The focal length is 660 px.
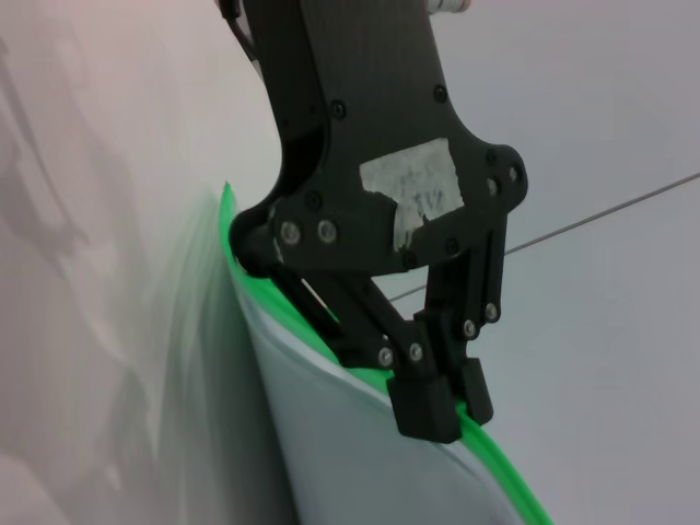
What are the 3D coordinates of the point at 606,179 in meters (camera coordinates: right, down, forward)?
(0.207, -0.070, 0.556)

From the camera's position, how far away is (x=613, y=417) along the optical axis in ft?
1.62

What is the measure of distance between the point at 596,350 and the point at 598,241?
90 mm

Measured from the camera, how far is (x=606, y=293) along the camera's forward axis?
20.66 inches

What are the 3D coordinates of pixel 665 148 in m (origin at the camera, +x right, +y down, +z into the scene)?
(0.254, -0.096, 0.552)

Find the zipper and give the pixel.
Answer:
(514, 481)

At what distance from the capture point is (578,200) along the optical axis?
55.5 centimetres

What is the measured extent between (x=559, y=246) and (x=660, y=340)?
0.10m

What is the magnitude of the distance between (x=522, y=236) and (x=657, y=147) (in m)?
0.13

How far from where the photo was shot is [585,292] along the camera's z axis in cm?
52.9

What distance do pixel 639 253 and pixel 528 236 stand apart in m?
0.09

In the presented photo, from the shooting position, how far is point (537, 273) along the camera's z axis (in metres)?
0.54

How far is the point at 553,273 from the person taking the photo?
0.54 meters

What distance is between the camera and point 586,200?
0.55m

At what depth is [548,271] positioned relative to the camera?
54.1 cm
